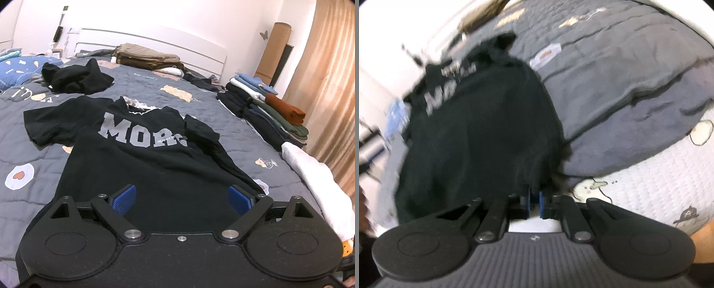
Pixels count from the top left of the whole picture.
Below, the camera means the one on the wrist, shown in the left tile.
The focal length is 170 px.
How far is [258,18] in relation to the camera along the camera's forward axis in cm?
162.5

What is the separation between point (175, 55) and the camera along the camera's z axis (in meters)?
1.519

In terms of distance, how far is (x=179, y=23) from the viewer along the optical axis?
4.916ft

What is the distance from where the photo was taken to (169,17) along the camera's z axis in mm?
1427

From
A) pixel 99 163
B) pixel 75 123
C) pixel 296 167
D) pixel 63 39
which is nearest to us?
pixel 99 163

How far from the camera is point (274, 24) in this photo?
63.26 inches

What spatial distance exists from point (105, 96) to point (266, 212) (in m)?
0.656

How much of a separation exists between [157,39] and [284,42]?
162.5 cm

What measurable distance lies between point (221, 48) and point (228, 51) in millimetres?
119

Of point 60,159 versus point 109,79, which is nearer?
point 60,159

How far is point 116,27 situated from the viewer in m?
1.322

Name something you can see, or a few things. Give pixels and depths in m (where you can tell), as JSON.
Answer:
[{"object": "black T-shirt", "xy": [142, 155]}, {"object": "crumpled black garment", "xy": [78, 78], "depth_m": 0.530}, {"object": "white garment", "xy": [315, 186], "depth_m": 0.476}]

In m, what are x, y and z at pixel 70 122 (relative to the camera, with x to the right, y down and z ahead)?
(-0.273, -0.059, 0.339)

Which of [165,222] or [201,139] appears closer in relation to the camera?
[165,222]

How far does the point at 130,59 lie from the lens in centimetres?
127.2

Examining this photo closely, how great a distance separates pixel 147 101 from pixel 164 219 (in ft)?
1.797

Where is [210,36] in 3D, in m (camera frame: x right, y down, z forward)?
(0.339, -1.328, 1.662)

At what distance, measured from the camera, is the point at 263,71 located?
1900 mm
